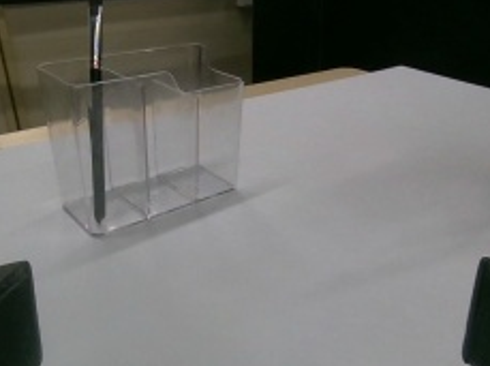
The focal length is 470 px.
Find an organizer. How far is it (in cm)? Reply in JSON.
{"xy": [170, 103], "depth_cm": 29.3}
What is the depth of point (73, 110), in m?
0.262
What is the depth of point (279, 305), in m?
0.260
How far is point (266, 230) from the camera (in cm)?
32.4
